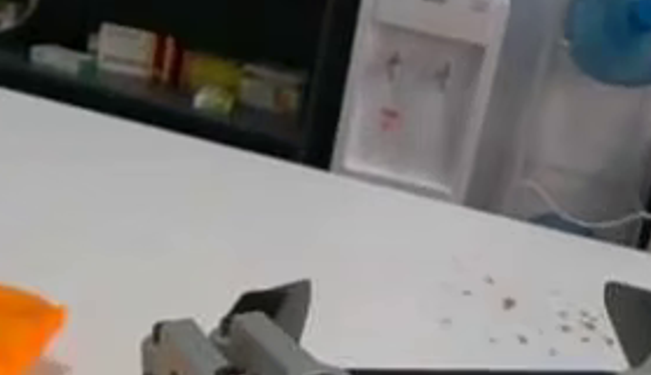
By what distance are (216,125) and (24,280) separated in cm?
135.7

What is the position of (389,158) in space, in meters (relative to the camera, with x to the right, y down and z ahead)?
(0.144, -0.065, 1.681)

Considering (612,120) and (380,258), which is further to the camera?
(612,120)

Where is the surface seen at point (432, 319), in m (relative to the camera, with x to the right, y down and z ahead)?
(0.068, 0.083, 0.490)

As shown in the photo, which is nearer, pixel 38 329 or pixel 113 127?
pixel 38 329

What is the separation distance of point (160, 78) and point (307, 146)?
0.464m

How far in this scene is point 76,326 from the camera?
0.430m

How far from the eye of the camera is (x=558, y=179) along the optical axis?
6.472 feet

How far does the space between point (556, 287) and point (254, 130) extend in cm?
130.3

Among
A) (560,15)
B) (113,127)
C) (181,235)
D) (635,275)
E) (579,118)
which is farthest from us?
(579,118)

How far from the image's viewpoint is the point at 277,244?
54.7cm

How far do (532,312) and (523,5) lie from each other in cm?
146.4

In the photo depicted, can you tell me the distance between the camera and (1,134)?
0.640 meters

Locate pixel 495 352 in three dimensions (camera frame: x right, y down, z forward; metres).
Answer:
(0.103, 0.099, 0.463)

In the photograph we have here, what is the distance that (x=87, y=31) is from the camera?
2.095 m

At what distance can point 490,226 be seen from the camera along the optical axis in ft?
2.086

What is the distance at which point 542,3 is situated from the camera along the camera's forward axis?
181.6cm

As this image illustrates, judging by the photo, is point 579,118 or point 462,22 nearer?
point 462,22

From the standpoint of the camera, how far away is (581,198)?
1.975 metres

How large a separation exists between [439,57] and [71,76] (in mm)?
895

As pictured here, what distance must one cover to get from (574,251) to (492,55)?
0.976 m

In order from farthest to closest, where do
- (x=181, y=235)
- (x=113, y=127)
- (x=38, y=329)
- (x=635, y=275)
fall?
(x=113, y=127) → (x=635, y=275) → (x=181, y=235) → (x=38, y=329)

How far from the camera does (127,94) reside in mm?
1858
